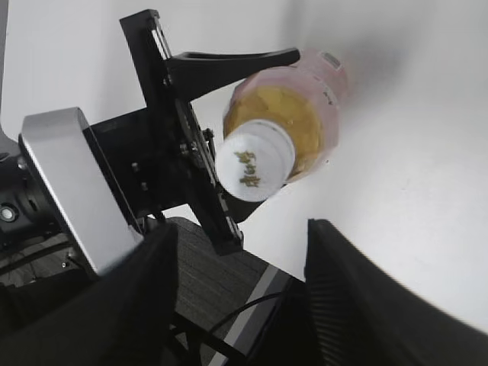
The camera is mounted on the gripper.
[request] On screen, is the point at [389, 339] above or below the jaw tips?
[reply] below
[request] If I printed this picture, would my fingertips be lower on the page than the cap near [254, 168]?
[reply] yes
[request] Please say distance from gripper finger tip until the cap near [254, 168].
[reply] 53 mm
